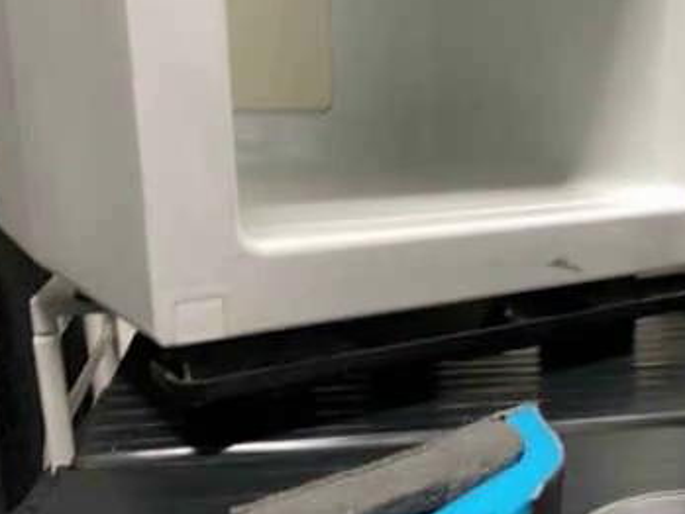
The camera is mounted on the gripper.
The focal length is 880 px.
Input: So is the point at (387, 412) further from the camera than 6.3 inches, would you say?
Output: yes
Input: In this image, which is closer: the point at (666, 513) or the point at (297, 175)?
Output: the point at (666, 513)
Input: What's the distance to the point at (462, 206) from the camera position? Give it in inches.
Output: 17.6 inches
